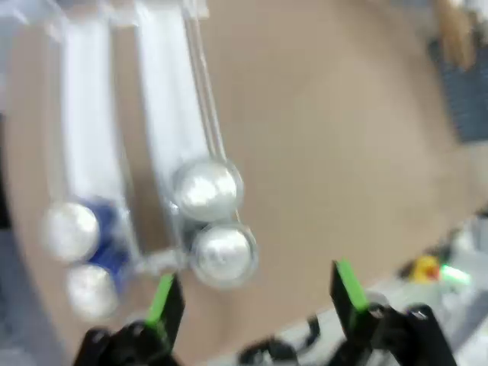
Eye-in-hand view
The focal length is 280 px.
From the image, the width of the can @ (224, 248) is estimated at 5.6 centimeters.
